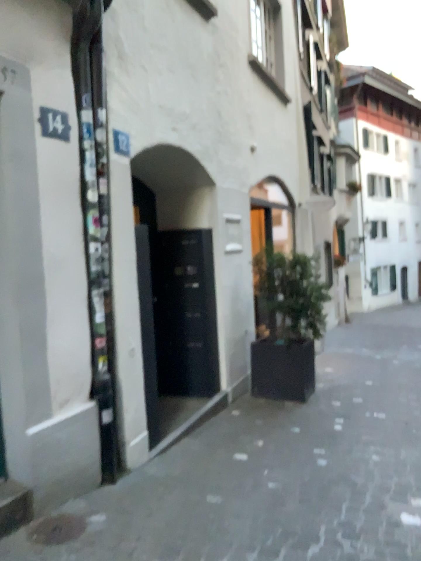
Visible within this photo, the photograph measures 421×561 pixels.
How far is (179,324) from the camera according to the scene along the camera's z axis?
4.72 metres

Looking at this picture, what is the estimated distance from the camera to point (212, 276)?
481 centimetres

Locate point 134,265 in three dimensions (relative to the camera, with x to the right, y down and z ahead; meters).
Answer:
(-0.53, -0.06, 3.29)

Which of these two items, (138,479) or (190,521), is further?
(138,479)

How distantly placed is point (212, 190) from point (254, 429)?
232cm

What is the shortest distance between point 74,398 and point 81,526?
26.7 inches

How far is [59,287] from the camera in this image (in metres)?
2.70

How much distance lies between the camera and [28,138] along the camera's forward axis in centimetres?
246

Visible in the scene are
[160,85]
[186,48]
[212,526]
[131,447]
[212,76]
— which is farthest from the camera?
[212,76]

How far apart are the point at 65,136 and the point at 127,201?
24.2 inches

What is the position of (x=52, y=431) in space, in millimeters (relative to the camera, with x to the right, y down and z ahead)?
(-856, 858, 2586)

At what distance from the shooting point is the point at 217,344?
15.9 feet

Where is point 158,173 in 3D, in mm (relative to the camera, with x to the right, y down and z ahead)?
(-492, -964, 4516)

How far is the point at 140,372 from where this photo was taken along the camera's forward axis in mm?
3416

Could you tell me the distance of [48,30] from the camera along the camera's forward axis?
2.62 m

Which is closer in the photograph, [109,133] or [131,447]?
[109,133]

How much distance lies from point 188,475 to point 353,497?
104cm

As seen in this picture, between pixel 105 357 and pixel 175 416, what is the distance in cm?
144

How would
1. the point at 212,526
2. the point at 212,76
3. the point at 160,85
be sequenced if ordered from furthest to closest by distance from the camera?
the point at 212,76, the point at 160,85, the point at 212,526

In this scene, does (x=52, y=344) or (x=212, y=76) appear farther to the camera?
(x=212, y=76)

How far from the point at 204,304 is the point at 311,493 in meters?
2.25

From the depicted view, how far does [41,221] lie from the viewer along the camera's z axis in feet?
8.37

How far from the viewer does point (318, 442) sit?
12.5 ft
